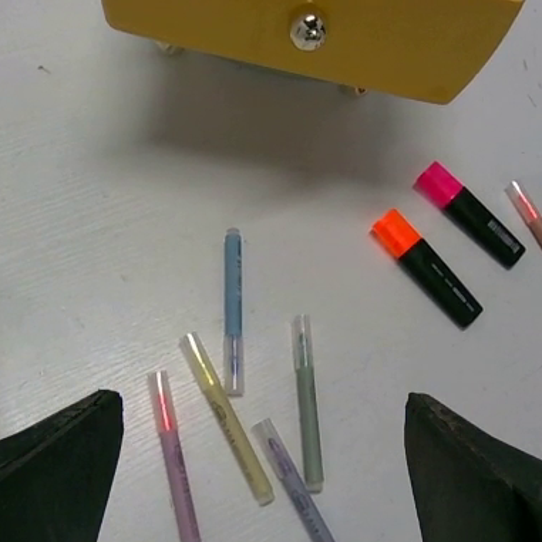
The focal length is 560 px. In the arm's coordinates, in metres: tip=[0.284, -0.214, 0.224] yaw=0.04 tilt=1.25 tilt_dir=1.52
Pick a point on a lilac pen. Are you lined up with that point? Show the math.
Lilac pen: pixel (303, 504)
Spot straight below the gripper: (184, 485)
Offset right in the image ≈ 0.075 m
Offset up in the image ≈ -0.010 m
Image right, in the arm's axes = (cos(yaw), sin(yaw)) = (cos(0.04), sin(0.04)) = (0.999, 0.040)
Image up, in the arm's axes = (-sin(yaw), cos(yaw)) = (-0.040, 0.999)
Move = offset right · image right + offset up · image up = 0.075 · (0.999, 0.040) + (-0.010) · (-0.040, 0.999) = (0.075, -0.007) m
Goal = tip + move = (0.284, -0.214) + (0.075, -0.007) = (0.359, -0.221) m
Length of the move = √(0.075² + (-0.007)²) = 0.075 m
Lined up (within 0.02 m)? 0.075 ≥ 0.02, so no
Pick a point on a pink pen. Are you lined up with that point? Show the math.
Pink pen: pixel (177, 465)
Spot straight below the gripper: (184, 485)
Offset right in the image ≈ -0.006 m
Offset up in the image ≈ 0.011 m
Image right, in the arm's axes = (cos(yaw), sin(yaw)) = (cos(0.04), sin(0.04)) = (0.999, 0.040)
Image up, in the arm's axes = (-sin(yaw), cos(yaw)) = (-0.040, 0.999)
Move = offset right · image right + offset up · image up = -0.006 · (0.999, 0.040) + 0.011 · (-0.040, 0.999) = (-0.006, 0.011) m
Goal = tip + move = (0.284, -0.214) + (-0.006, 0.011) = (0.278, -0.203) m
Length of the move = √((-0.006)² + 0.011²) = 0.013 m
Lined up (within 0.02 m)? 0.013 < 0.02, so yes
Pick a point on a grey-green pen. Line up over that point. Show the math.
Grey-green pen: pixel (306, 404)
Spot straight below the gripper: (184, 485)
Offset right in the image ≈ 0.077 m
Offset up in the image ≈ 0.054 m
Image right, in the arm's axes = (cos(yaw), sin(yaw)) = (cos(0.04), sin(0.04)) = (0.999, 0.040)
Image up, in the arm's axes = (-sin(yaw), cos(yaw)) = (-0.040, 0.999)
Move = offset right · image right + offset up · image up = 0.077 · (0.999, 0.040) + 0.054 · (-0.040, 0.999) = (0.075, 0.057) m
Goal = tip + move = (0.284, -0.214) + (0.075, 0.057) = (0.359, -0.157) m
Length of the move = √(0.075² + 0.057²) = 0.094 m
Already lined up (within 0.02 m)? 0.094 ≥ 0.02, so no
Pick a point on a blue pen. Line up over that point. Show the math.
Blue pen: pixel (234, 312)
Spot straight below the gripper: (184, 485)
Offset right in the image ≈ 0.027 m
Offset up in the image ≈ 0.115 m
Image right, in the arm's axes = (cos(yaw), sin(yaw)) = (cos(0.04), sin(0.04)) = (0.999, 0.040)
Image up, in the arm's axes = (-sin(yaw), cos(yaw)) = (-0.040, 0.999)
Move = offset right · image right + offset up · image up = 0.027 · (0.999, 0.040) + 0.115 · (-0.040, 0.999) = (0.022, 0.116) m
Goal = tip + move = (0.284, -0.214) + (0.022, 0.116) = (0.306, -0.098) m
Length of the move = √(0.022² + 0.116²) = 0.118 m
Already lined up (within 0.02 m)? 0.118 ≥ 0.02, so no
